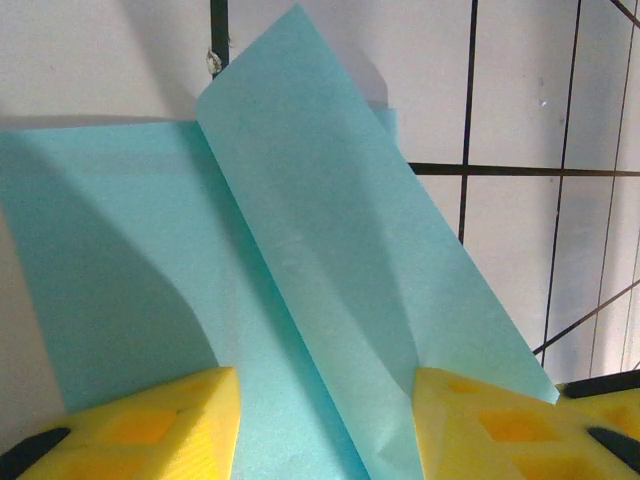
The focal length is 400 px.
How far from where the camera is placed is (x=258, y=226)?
0.091 m

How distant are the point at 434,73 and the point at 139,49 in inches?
3.70

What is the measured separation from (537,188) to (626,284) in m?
0.226

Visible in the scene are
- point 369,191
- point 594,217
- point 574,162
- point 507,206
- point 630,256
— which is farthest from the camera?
point 630,256

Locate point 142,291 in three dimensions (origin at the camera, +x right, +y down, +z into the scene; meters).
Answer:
(-0.035, 0.010, 0.079)

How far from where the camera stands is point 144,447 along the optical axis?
0.197 feet

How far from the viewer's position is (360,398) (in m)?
0.100

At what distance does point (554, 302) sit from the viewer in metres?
0.231

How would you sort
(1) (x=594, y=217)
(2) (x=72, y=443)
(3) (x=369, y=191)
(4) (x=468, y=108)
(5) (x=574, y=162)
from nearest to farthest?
(2) (x=72, y=443) < (3) (x=369, y=191) < (4) (x=468, y=108) < (5) (x=574, y=162) < (1) (x=594, y=217)

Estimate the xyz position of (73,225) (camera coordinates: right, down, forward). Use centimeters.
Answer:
(-4.4, -0.3, 7.0)

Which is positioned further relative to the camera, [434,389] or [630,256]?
[630,256]

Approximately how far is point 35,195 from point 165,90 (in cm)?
3.0

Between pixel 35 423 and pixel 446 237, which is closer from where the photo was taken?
pixel 35 423

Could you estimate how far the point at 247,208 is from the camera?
90 mm

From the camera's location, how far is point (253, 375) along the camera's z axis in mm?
99

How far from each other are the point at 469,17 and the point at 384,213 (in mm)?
96

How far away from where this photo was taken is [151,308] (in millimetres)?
81

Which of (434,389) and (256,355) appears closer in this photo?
(434,389)

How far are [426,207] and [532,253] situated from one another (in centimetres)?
13.9

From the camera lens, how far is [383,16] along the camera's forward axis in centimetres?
11.2

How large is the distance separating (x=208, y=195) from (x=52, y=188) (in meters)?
0.029

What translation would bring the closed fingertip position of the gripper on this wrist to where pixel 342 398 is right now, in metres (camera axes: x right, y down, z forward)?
(0.005, 0.006, 0.008)

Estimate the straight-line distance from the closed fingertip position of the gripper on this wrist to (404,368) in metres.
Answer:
0.020

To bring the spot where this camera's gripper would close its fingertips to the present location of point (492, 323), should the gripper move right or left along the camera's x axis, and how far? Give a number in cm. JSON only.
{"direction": "right", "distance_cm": 4.1}

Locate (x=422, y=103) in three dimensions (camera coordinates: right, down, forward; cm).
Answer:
(3.4, -4.5, 12.8)

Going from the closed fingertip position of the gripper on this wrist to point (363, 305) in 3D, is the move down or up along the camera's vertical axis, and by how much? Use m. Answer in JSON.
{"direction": "up", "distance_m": 0.019}

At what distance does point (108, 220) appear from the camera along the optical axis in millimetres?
73
